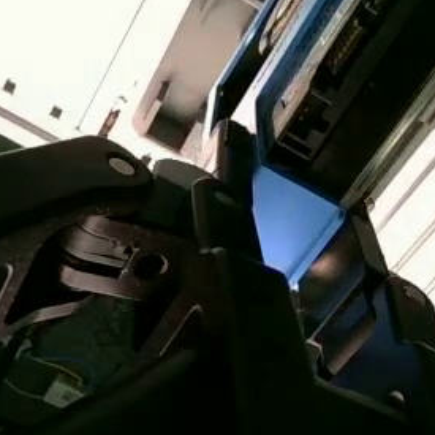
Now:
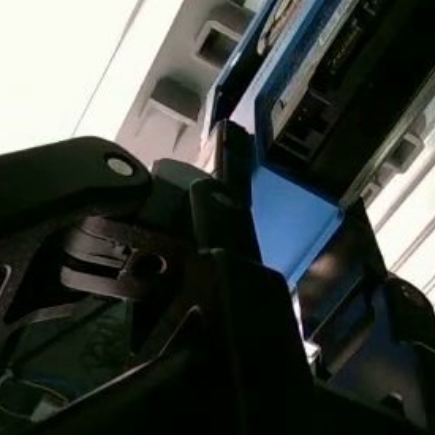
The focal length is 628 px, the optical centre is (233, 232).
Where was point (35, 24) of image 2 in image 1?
out of view
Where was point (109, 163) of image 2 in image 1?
on the gripper
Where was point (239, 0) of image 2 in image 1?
out of view
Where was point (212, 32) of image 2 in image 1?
out of view
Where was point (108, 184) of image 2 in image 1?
on the gripper
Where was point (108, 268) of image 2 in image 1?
on the gripper
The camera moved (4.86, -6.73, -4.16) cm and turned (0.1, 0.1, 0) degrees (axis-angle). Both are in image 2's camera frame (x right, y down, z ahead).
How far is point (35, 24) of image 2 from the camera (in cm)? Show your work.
In image 1: out of view, so can't triangulate
Estimated depth: about 46.2 cm
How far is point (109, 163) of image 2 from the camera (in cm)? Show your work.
In image 1: it moves with the camera, so can't triangulate
Estimated depth: about 10.7 cm
